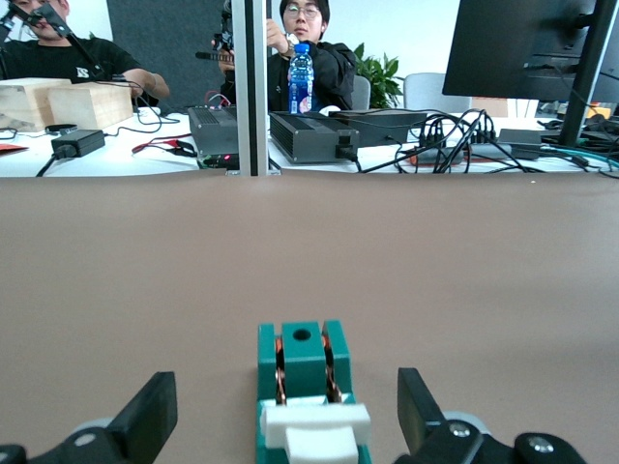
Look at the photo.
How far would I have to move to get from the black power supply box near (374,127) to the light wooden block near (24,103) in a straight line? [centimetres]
74 cm.

